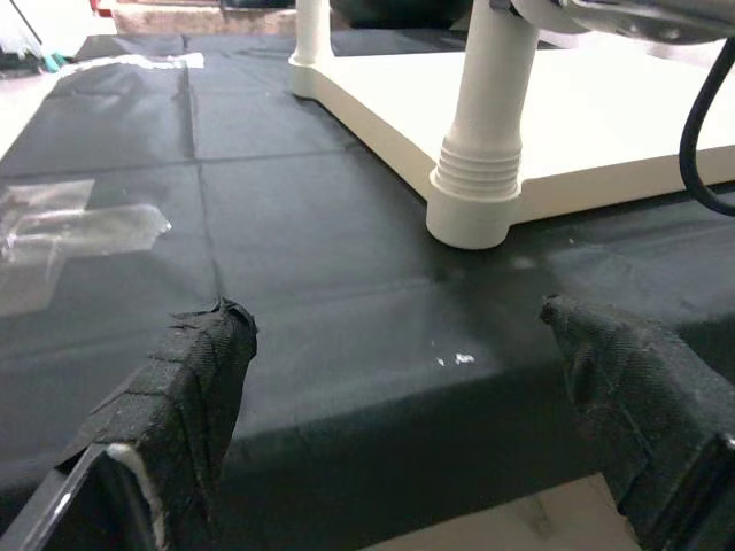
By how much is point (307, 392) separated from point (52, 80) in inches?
22.13

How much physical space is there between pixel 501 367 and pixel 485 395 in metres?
0.015

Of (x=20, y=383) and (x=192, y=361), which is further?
(x=20, y=383)

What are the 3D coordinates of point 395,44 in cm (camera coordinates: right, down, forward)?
(5.4, -39.3, 78.9)

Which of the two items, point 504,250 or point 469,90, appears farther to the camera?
point 504,250

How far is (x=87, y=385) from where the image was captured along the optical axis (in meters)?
0.196

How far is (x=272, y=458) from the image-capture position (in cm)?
18.8

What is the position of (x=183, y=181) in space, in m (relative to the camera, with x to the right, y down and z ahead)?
(-0.139, -0.069, 0.354)

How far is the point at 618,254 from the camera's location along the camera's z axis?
0.975ft

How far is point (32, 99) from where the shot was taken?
49.2 centimetres

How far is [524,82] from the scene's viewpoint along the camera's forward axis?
0.791 ft

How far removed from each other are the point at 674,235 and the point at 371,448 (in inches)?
10.50

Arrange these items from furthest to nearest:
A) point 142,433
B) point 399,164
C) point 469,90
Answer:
point 399,164 > point 469,90 > point 142,433

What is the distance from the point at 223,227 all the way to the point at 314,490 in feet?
0.585

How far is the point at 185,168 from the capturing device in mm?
374

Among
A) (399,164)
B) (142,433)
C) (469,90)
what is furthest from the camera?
(399,164)

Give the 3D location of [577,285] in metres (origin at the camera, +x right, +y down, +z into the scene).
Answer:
(0.125, 0.008, 0.268)

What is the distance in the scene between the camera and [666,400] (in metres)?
0.067

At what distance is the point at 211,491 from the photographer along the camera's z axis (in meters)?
0.080

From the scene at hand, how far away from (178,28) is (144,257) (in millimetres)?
1019

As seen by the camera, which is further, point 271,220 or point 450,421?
point 271,220

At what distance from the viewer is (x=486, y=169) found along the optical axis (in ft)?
0.862

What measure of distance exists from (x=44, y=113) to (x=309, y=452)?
465 millimetres
